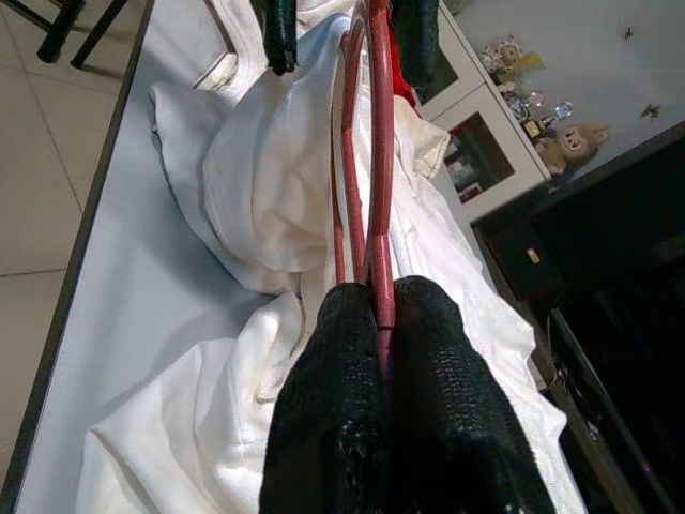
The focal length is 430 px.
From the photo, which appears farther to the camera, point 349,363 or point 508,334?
point 508,334

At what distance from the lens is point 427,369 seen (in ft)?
0.21

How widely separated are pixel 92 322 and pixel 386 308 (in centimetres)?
16.0

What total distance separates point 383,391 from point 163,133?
261mm

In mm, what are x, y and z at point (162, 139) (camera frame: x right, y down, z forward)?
(-113, -72, 271)

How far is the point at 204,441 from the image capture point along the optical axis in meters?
0.19

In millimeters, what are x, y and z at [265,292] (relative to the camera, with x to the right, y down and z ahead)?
(-49, 25, 277)

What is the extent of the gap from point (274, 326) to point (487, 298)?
17.77 inches

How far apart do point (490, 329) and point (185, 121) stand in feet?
1.56

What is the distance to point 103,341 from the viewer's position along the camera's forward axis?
187 mm

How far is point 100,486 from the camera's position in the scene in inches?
6.03

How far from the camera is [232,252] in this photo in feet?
0.84

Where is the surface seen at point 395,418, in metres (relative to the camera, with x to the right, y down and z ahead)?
(0.008, 0.024, 0.064)

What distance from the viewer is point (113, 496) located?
15.4 centimetres

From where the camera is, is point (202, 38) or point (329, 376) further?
point (202, 38)

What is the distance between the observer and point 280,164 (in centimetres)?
20.8

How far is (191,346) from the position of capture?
218 millimetres

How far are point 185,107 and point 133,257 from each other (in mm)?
127

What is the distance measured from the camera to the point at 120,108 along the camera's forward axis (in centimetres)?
27.6

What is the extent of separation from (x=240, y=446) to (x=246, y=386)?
0.03m

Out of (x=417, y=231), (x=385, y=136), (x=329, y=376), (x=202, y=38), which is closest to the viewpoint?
(x=329, y=376)

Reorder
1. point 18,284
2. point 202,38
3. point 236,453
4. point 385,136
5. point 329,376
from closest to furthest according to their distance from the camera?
point 329,376 → point 385,136 → point 236,453 → point 202,38 → point 18,284

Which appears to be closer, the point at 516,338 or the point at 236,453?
the point at 236,453
